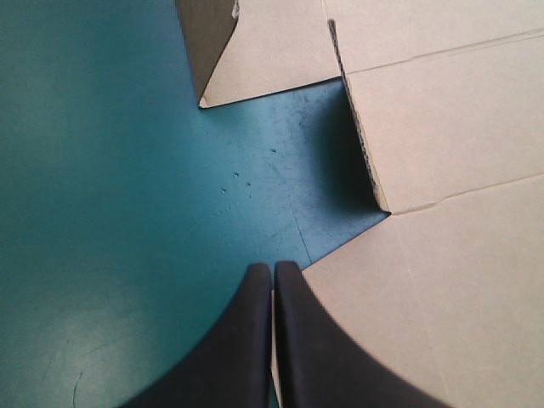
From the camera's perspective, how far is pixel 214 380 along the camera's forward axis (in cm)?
6.5

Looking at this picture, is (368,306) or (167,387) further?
(368,306)

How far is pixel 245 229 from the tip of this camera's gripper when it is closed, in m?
0.157

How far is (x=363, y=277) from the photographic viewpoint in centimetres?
26.8

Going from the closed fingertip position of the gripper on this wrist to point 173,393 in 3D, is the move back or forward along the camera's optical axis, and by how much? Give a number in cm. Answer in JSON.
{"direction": "back", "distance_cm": 5.9}

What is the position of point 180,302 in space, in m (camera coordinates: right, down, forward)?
(-0.056, 0.075, 0.266)

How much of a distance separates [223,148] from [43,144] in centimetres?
12.2

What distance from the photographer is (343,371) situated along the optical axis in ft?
0.220

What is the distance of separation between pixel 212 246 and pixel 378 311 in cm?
11.3

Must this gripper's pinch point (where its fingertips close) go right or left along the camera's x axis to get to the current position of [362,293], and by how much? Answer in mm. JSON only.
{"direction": "right", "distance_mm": 58}

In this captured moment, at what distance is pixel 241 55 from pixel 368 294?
0.606ft

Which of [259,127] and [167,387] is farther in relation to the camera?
[259,127]

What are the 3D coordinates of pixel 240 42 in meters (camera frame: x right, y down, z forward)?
(-0.021, -0.102, 0.303)

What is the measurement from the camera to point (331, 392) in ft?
0.200

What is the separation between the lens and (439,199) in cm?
27.9

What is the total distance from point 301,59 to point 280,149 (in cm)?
6.8

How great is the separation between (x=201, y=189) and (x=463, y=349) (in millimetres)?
192

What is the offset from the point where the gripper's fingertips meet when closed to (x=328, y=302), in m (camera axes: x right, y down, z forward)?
(0.036, 0.044, 0.145)

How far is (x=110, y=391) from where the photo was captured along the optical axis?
10.07 inches

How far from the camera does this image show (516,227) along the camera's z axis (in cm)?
27.5

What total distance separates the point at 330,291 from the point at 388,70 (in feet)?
0.519

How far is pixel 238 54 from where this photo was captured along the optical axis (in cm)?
30.1

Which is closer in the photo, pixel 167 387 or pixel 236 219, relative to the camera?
pixel 167 387

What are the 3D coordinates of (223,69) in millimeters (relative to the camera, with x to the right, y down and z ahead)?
(-32, -81, 299)

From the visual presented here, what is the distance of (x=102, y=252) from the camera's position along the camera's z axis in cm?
27.3
